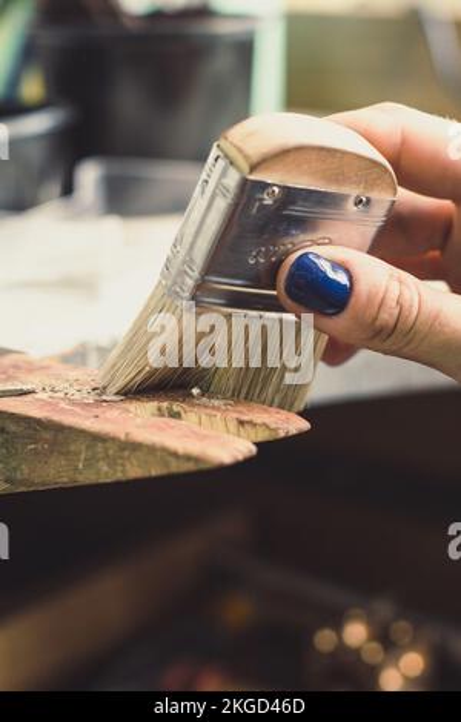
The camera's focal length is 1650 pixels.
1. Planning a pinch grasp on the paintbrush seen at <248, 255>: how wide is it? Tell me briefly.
Maybe 0.048m.
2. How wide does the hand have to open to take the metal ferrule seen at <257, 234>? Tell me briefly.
Close to 0.046m.
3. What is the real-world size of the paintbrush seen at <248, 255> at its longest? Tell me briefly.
About 0.082m, I think.
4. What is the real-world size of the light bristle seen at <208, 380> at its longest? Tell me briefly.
It comes to about 0.055m.
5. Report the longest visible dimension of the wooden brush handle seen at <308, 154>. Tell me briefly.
Somewhere around 0.044m.
